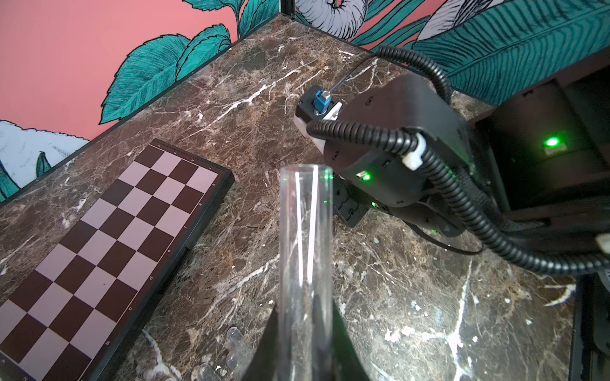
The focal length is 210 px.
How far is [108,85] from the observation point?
1.268 feet

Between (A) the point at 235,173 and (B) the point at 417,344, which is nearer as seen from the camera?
(B) the point at 417,344

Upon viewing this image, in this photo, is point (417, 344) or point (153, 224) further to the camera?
point (153, 224)

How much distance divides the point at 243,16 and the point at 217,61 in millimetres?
160

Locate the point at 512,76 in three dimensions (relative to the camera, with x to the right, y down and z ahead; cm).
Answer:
(44.7, -21.2, 44.8)

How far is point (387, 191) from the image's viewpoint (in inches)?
5.33

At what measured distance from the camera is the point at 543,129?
115mm

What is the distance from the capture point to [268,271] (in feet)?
0.924

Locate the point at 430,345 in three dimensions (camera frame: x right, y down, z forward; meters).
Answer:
(0.152, 0.175, 0.247)

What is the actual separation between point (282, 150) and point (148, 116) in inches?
10.31

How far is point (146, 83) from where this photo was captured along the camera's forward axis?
1.429ft

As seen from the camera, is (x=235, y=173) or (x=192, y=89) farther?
(x=192, y=89)

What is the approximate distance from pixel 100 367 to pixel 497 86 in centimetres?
78.5

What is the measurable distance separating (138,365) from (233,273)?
0.127 metres

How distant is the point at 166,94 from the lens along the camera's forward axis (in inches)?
16.99

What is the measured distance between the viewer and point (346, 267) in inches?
11.24

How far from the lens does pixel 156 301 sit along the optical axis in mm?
258

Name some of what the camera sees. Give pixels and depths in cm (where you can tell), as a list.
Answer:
- clear test tube (305, 231)
- chessboard (115, 247): 26.4 cm
